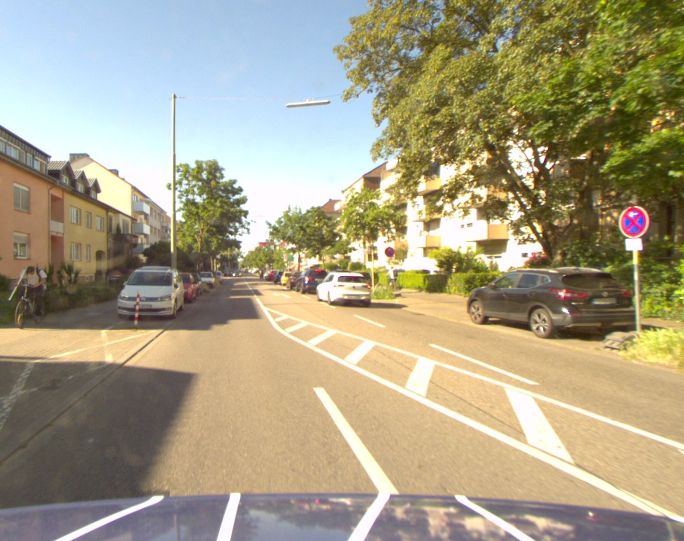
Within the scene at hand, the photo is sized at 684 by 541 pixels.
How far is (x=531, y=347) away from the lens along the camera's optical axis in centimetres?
1113

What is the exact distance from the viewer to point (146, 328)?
38.0 feet

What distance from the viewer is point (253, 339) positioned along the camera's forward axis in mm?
10163

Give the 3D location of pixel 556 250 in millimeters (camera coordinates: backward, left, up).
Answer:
(-18345, -7397, 727)

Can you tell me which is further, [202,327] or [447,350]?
[202,327]

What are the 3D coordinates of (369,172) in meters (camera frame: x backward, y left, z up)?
(-69.77, -3.24, 14.88)

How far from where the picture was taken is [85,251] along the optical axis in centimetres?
3415

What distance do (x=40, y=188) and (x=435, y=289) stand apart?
1046 inches

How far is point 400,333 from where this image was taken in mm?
12231

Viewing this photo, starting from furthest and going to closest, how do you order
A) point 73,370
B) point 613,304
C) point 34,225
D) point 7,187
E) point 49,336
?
point 34,225 > point 7,187 > point 613,304 > point 49,336 > point 73,370

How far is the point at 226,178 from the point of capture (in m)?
30.6

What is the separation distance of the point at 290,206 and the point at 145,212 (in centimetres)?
1960

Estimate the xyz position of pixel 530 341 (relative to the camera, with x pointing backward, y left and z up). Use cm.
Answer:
(-1174, -419, -168)

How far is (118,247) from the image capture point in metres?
43.3

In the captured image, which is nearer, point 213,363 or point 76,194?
point 213,363

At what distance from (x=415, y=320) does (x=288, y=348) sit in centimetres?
738

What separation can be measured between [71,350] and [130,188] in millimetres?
50086

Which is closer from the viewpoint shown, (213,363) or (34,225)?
(213,363)

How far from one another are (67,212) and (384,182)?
3998 cm

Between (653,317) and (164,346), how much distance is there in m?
13.8

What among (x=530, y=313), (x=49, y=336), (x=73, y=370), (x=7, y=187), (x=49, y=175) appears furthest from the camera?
(x=49, y=175)

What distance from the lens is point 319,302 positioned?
22.0 m

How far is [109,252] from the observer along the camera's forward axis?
40892 millimetres
